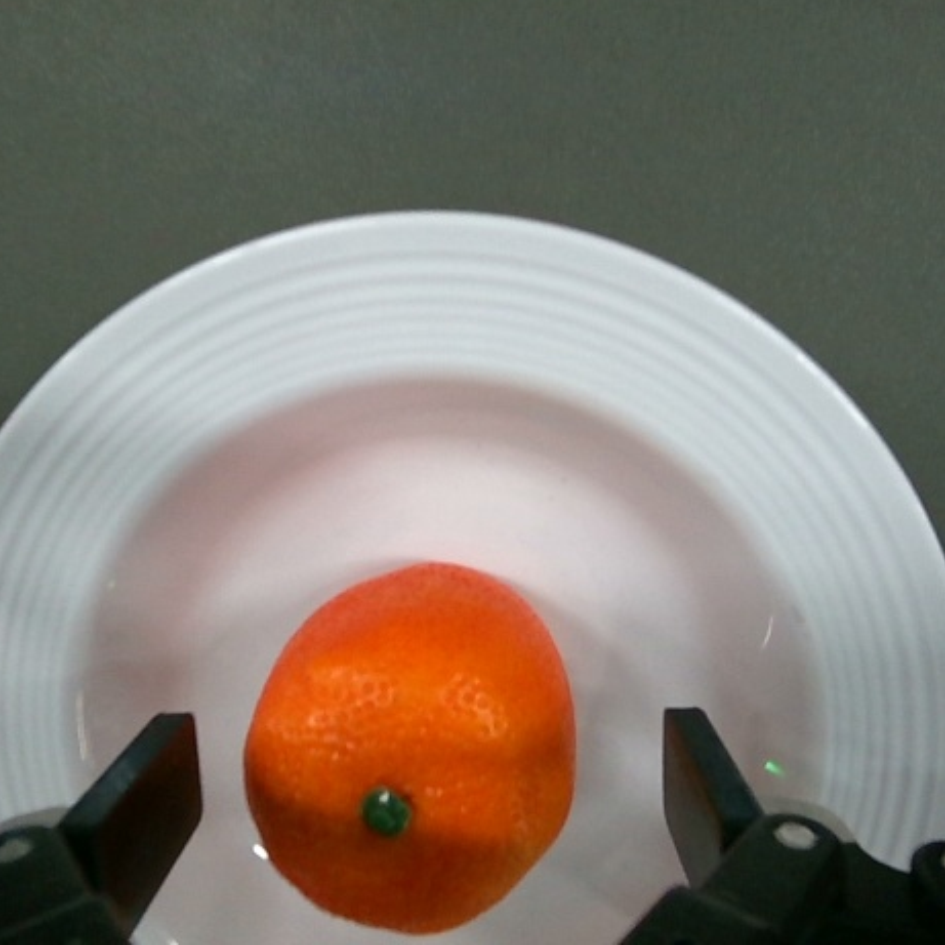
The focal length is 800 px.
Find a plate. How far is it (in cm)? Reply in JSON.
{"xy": [347, 400], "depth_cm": 16.6}
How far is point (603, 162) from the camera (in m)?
0.180
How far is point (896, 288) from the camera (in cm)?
18.1
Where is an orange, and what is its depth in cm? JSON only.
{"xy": [411, 738], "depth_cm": 13.3}
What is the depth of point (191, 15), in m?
0.180
